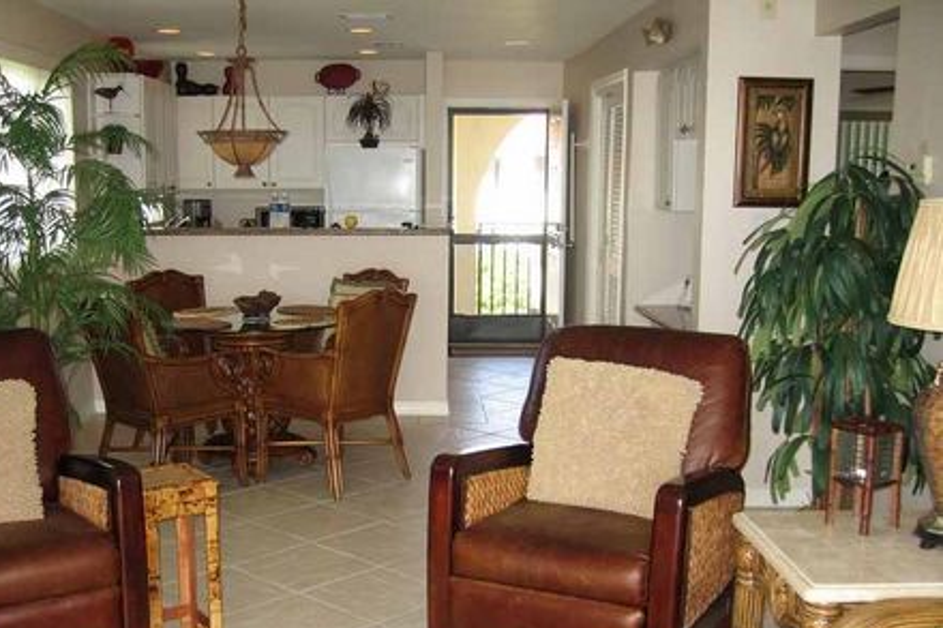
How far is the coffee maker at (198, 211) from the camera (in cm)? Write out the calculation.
Opposite edges: (181, 212), (212, 212)
True size ~ 25.4 cm
Apparent size = 212 - 181 = 31 px
Focal length ~ 1150 px
Distance from the camera = focal length * true size / apparent size = 1150 * 25.4 / 31 = 942.3 cm
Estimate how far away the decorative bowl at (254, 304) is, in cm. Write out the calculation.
Opposite edges: (237, 308), (281, 296)
True size ~ 22.3 cm
Apparent size = sqrt((281 - 237)**2 + (308 - 296)**2) = 46 px
Distance from the camera = focal length * true size / apparent size = 1150 * 22.3 / 46 = 557.5 cm
